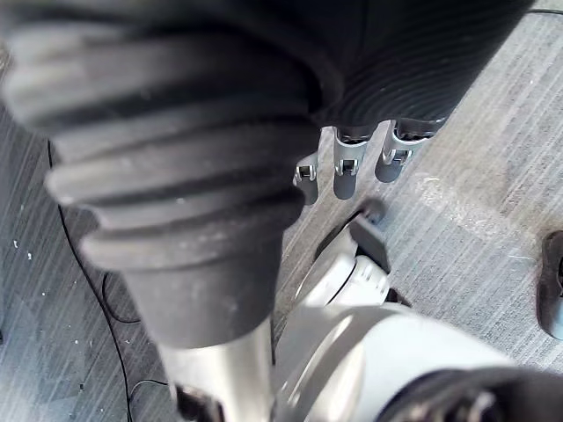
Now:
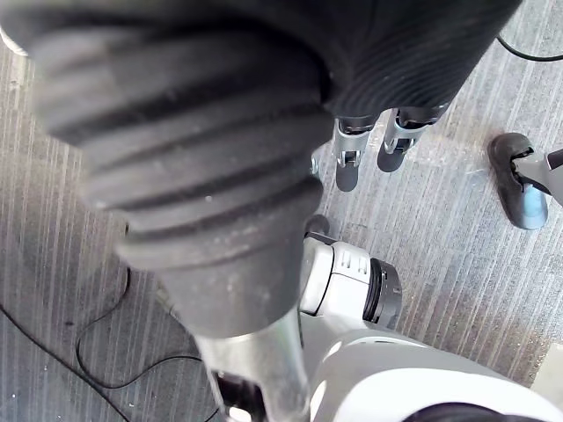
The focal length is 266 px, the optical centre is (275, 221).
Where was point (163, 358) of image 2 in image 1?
hidden
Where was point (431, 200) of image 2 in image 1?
[462, 268]
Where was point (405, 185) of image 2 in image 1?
[441, 244]
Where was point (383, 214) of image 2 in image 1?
[407, 264]
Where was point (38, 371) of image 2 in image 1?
[67, 281]
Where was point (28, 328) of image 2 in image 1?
[74, 243]
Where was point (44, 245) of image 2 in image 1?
hidden
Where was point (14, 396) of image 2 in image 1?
[41, 294]
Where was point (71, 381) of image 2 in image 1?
[89, 300]
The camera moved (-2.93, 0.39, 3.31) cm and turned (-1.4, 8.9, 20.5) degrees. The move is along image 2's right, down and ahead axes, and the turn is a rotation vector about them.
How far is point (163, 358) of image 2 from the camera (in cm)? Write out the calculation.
Same point in image 1: hidden, so can't triangulate
Depth by eye ≈ 71.0 cm
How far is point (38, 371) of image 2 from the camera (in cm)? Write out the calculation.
Same point in image 1: (67, 281)
Lens distortion: small
With the camera's turn undone = (67, 281) rotated by (1.4, -8.9, -20.5) degrees = (34, 368)
Disparity in x = 34 − 38 = -4 px, too small to triangulate
Depth by eye ≈ 76.7 cm
